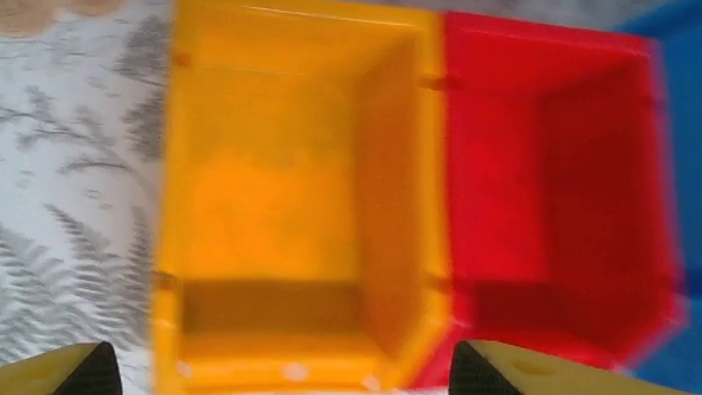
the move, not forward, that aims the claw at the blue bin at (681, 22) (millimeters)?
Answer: 211 to the right / 18 up
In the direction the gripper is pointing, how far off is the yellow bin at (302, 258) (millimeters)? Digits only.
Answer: 175
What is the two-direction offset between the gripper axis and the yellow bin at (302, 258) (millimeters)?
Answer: 13 to the right / 100 down
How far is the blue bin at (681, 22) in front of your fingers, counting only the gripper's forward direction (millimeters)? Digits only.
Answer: 218
